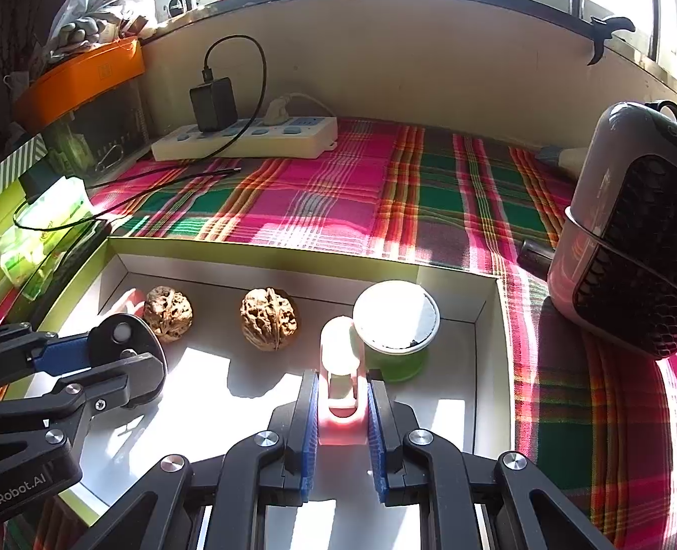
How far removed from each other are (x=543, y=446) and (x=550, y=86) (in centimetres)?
40.5

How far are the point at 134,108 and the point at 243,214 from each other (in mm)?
412

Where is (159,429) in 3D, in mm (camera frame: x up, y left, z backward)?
(-72, 86, -115)

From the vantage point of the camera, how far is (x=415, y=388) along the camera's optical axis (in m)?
0.127

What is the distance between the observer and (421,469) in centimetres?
6.6

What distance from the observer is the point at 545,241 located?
0.666 feet

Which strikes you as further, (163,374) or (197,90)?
(197,90)

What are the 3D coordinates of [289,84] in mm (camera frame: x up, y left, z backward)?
(277, 69, -379)

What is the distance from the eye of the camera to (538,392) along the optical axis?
0.397 feet

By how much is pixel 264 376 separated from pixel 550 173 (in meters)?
0.369

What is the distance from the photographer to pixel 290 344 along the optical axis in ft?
0.481

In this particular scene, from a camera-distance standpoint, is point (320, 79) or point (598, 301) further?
point (320, 79)

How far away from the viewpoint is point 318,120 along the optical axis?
0.324m

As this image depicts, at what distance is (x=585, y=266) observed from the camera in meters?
0.117

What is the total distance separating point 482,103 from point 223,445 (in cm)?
43.9

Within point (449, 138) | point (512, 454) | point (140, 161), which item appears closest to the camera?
point (512, 454)

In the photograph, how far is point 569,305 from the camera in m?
0.133

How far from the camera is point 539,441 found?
10.4 centimetres

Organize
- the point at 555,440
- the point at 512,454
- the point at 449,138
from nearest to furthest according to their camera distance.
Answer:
1. the point at 512,454
2. the point at 555,440
3. the point at 449,138

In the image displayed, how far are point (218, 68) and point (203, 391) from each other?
46.9 centimetres

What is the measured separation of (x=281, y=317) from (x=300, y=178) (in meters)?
0.175

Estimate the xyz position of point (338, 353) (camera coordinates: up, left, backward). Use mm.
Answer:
(-30, 0, -115)
